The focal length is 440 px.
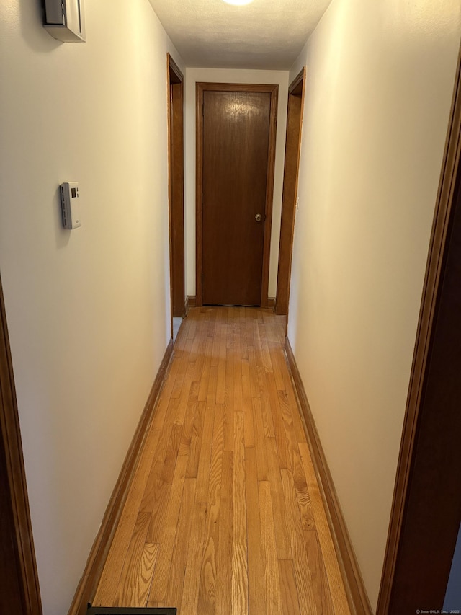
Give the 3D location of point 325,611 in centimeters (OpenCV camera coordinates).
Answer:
(32, 103, 150)

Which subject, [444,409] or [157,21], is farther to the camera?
[157,21]

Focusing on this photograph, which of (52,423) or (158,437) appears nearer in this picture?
(52,423)

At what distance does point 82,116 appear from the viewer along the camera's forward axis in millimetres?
1384

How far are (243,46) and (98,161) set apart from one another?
2.19 metres

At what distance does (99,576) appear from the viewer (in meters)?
1.61

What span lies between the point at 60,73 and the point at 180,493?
174 centimetres

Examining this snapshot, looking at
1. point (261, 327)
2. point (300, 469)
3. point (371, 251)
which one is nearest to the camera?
point (371, 251)

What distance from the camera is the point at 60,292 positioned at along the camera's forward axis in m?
1.24

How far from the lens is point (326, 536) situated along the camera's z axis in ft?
5.96

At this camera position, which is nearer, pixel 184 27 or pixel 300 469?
pixel 300 469

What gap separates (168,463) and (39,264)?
1472mm

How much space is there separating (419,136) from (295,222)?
7.14 feet

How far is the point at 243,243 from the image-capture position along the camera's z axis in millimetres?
4520

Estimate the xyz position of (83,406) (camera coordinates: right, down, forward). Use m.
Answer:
(-0.49, 0.33, 1.46)

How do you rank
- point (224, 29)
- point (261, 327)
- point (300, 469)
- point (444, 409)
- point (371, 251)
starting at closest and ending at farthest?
point (444, 409)
point (371, 251)
point (300, 469)
point (224, 29)
point (261, 327)

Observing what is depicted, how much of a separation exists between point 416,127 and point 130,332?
4.90ft

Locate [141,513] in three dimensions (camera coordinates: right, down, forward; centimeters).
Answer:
(-39, 90, 191)

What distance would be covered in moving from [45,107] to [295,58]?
2982 mm

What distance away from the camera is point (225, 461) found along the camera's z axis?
2275 millimetres

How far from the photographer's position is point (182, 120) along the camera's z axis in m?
3.92

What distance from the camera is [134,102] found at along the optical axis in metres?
2.10

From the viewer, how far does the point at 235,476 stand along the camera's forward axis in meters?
2.17
